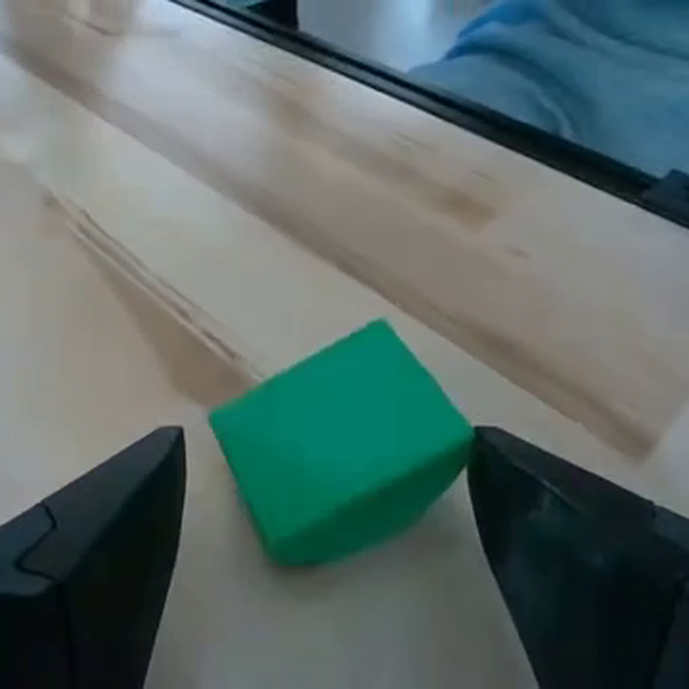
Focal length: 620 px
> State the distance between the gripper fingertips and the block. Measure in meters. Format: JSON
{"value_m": 0.008}
